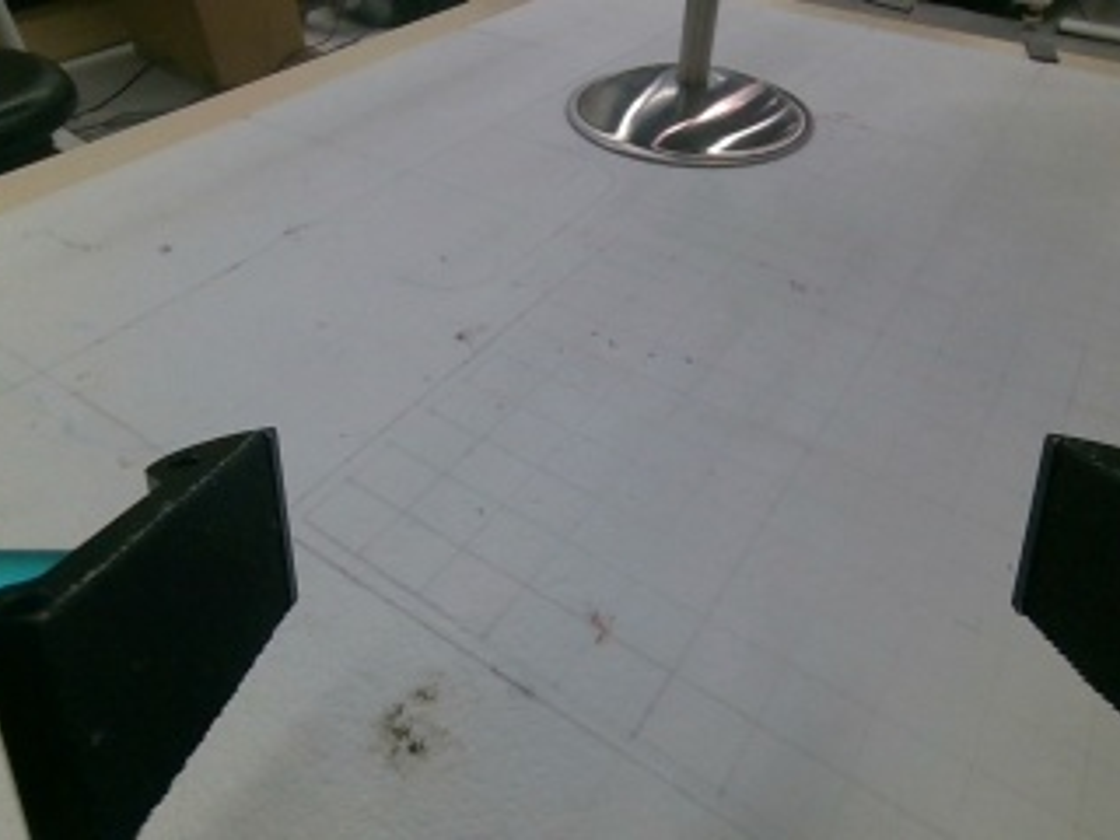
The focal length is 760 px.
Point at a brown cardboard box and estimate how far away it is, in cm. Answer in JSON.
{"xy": [225, 40], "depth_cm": 195.2}
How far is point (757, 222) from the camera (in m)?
0.37
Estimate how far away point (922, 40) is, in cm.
58.2
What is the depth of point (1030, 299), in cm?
32.9
